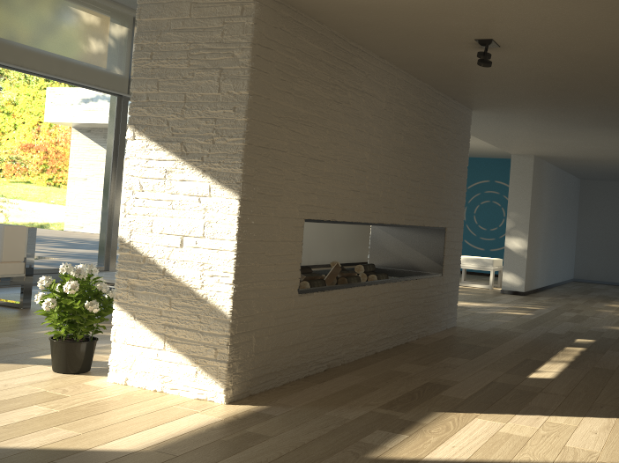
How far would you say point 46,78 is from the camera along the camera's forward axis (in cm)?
792

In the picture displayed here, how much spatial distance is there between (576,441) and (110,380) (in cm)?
224

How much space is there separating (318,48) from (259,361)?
1697mm

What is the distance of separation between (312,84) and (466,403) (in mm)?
1864

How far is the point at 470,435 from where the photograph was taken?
340cm

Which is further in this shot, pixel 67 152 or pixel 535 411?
pixel 67 152

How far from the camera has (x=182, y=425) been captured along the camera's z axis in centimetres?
329

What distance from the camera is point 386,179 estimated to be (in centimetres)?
524

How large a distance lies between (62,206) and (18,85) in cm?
131

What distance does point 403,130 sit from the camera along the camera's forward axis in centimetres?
547

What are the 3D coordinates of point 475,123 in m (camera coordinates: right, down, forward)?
(1.69, -1.10, 7.83)

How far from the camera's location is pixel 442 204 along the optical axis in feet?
20.9

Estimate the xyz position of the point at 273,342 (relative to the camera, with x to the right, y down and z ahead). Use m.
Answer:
(-0.18, 0.57, 4.03)

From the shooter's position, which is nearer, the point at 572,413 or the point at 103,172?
the point at 572,413

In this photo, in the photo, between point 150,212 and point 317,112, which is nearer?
point 150,212

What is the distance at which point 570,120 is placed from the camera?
703 centimetres

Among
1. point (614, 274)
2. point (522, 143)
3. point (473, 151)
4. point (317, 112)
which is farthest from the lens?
point (614, 274)

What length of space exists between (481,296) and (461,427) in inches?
268

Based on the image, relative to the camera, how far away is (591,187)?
1451cm

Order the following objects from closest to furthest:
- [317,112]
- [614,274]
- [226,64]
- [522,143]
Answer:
1. [226,64]
2. [317,112]
3. [522,143]
4. [614,274]

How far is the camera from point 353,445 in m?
3.14

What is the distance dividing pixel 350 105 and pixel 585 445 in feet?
7.61

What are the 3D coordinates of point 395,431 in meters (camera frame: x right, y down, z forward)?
(0.37, 0.87, 3.38)
